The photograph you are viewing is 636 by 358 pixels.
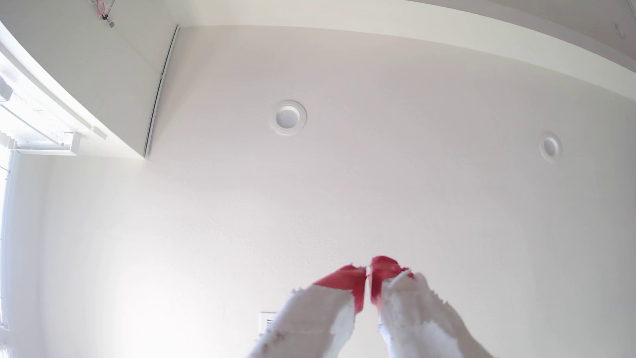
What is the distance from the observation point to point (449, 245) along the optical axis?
0.678 m

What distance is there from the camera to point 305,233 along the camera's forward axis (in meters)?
0.668

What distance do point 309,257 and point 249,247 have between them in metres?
0.101

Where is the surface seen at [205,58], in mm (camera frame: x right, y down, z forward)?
(-242, -244, 705)

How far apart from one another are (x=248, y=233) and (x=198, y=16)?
0.420 metres

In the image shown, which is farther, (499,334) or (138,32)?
(499,334)

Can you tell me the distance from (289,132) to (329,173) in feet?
0.326

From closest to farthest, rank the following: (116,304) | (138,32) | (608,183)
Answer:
(138,32) → (116,304) → (608,183)

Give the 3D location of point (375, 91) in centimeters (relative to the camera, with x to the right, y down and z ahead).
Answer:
(7.4, -17.1, 71.3)

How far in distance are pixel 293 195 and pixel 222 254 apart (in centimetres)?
15.7

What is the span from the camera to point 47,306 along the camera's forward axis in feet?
2.002

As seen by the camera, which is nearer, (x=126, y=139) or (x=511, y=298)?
(x=126, y=139)

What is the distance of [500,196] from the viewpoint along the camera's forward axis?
697mm

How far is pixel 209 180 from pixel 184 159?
0.201ft

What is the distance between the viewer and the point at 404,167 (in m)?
0.694

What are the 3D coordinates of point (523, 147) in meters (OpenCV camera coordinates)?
(0.368, -0.078, 0.717)

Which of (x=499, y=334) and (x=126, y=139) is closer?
(x=126, y=139)

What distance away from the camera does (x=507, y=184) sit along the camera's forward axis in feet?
2.303

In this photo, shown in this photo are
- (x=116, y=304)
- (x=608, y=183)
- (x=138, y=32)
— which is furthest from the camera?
(x=608, y=183)

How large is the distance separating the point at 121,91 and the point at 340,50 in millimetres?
402

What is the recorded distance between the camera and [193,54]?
70.5 cm

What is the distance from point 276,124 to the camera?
69.3 centimetres

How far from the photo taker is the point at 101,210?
65.1 cm
